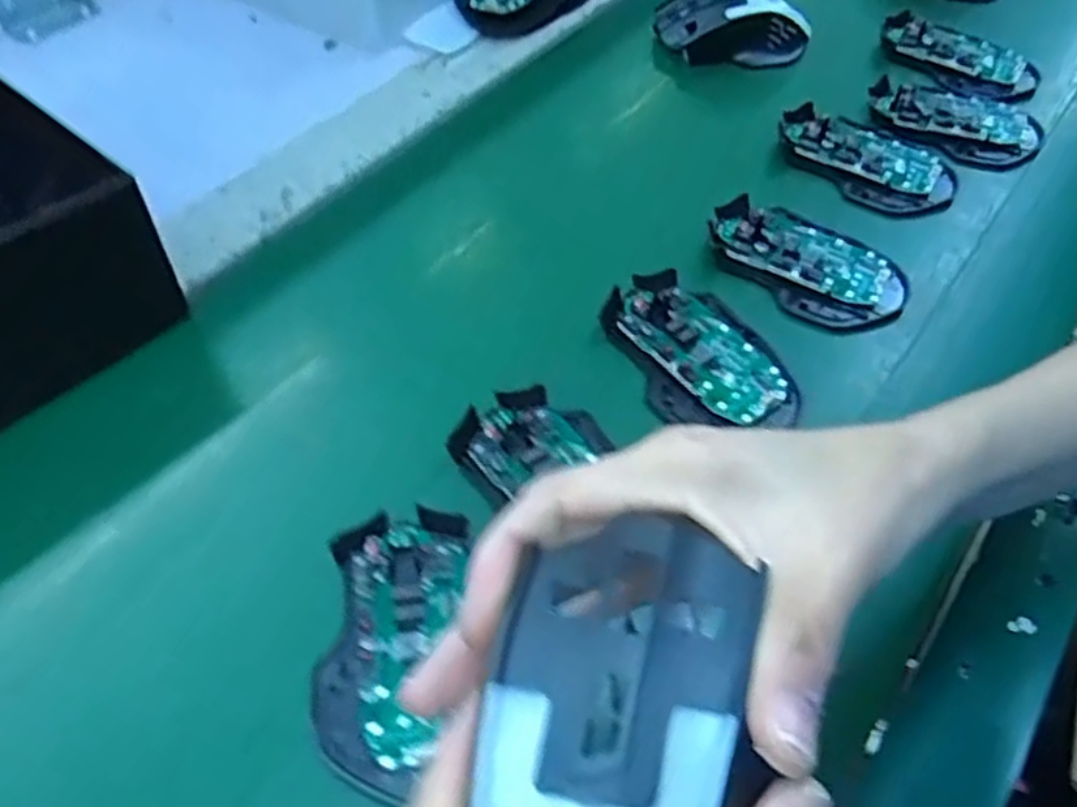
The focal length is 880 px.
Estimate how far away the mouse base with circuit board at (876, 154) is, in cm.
56.9
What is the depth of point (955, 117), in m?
0.60
